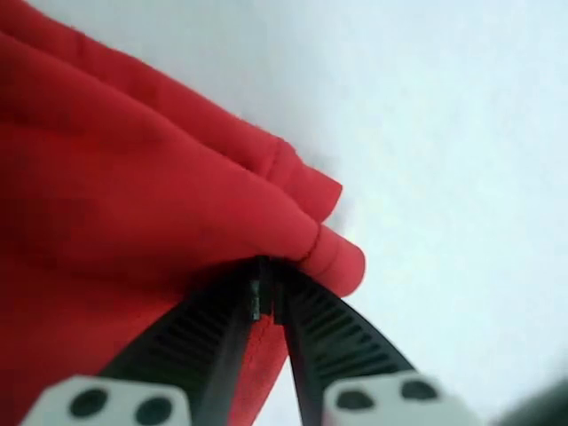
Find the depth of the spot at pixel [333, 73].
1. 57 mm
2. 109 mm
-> 2. 109 mm
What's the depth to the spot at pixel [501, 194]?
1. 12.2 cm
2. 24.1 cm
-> 1. 12.2 cm
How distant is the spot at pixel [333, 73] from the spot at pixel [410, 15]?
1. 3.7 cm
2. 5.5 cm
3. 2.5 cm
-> 3. 2.5 cm
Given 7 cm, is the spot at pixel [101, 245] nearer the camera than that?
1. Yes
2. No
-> 2. No
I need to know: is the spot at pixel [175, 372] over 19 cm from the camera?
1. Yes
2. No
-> 2. No
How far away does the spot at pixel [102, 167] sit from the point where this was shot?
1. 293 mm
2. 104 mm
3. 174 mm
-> 2. 104 mm
